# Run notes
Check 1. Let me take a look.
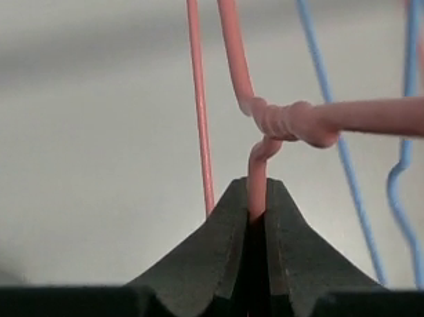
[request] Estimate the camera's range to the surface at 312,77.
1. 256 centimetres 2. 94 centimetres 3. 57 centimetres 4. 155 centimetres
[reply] 3
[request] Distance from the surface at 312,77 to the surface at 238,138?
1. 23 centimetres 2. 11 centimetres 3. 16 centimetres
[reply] 2
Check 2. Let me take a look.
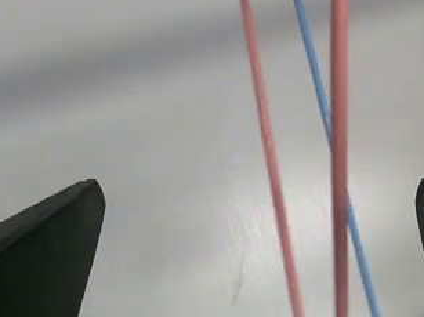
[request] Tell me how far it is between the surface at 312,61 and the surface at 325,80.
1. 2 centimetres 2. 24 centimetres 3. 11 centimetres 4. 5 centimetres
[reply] 1
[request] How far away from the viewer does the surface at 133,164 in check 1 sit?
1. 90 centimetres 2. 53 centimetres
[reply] 2
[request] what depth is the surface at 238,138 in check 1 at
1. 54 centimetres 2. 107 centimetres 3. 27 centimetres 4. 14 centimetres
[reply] 1
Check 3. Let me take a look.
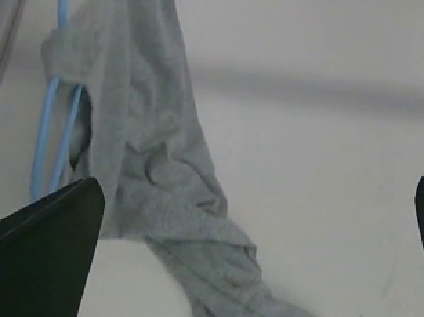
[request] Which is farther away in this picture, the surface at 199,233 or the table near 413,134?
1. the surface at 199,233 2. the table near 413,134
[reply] 2
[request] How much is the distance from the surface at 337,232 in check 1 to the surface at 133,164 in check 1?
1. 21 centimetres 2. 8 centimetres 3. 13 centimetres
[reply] 1
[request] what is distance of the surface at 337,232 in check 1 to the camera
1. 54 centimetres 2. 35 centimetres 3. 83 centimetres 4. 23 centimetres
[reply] 1
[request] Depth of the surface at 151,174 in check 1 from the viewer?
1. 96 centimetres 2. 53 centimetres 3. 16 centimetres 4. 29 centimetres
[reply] 2
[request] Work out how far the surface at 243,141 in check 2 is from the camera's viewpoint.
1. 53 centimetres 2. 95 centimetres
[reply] 1
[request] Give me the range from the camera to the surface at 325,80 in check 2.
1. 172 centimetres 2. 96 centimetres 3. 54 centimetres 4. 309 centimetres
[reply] 3
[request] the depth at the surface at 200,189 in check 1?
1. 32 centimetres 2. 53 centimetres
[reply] 2
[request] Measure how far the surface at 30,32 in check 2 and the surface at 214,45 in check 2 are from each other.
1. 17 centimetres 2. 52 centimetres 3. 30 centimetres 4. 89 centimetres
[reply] 1
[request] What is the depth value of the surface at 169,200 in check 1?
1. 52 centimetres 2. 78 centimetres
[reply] 1
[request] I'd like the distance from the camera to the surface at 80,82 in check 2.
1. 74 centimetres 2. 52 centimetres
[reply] 2
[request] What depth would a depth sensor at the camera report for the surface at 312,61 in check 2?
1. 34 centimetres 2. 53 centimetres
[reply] 2
